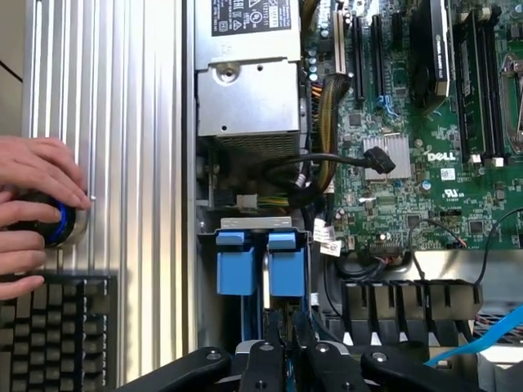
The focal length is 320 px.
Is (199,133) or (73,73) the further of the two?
(73,73)

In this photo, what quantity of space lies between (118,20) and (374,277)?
0.433m

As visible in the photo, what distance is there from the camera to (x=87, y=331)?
1.110 feet

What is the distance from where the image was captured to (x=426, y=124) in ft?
1.075

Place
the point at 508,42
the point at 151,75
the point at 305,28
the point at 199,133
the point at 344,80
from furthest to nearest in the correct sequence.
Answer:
the point at 151,75 → the point at 508,42 → the point at 305,28 → the point at 344,80 → the point at 199,133

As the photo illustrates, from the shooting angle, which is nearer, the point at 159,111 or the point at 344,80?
the point at 344,80

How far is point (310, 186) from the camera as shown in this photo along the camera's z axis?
0.269 metres

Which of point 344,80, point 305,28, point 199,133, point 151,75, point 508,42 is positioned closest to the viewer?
point 199,133

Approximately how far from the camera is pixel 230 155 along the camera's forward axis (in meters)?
0.239

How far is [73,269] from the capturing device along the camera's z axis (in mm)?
384

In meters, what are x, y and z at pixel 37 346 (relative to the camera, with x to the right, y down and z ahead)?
(-0.241, 0.159, 0.344)

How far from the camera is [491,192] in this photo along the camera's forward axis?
315 millimetres

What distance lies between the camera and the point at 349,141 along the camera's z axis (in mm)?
333

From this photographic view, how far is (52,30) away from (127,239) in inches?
11.60

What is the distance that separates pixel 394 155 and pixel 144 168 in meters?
0.282

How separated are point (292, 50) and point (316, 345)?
0.168 meters

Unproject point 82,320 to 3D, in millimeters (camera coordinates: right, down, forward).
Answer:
(-192, 131, 343)

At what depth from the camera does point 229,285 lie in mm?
200

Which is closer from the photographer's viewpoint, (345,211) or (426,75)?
(426,75)

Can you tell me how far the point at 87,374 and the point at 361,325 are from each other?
290mm

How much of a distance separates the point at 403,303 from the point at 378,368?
0.178 metres

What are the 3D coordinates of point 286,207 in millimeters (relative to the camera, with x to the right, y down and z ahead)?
(22, 6, 272)

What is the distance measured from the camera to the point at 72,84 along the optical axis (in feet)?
1.338
